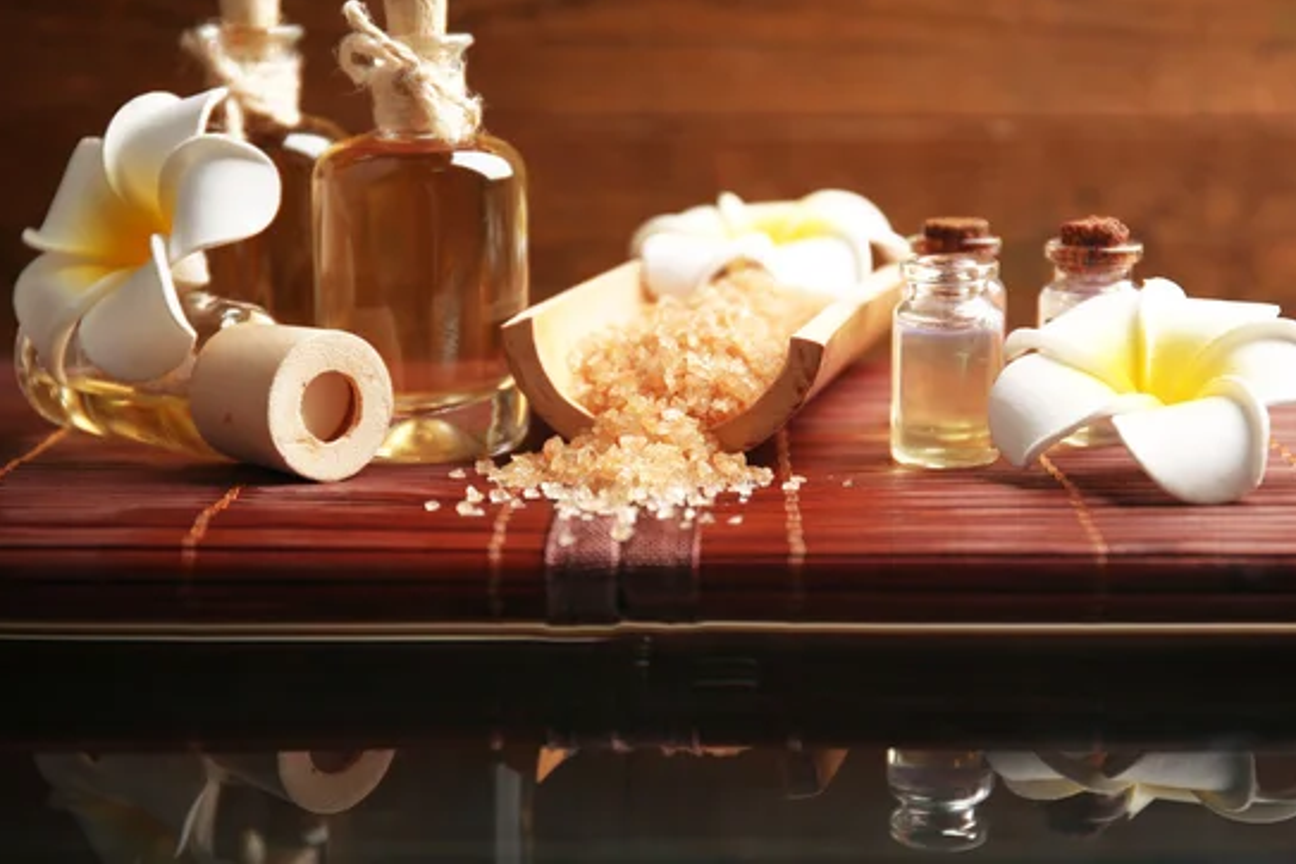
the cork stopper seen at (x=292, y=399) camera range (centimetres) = 65.5
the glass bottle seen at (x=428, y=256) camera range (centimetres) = 69.1
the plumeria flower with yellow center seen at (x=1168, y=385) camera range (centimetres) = 66.9
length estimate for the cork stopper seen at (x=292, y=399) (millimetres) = 44
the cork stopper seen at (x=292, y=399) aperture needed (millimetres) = 31
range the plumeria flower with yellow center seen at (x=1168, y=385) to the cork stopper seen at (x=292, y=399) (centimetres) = 19.4
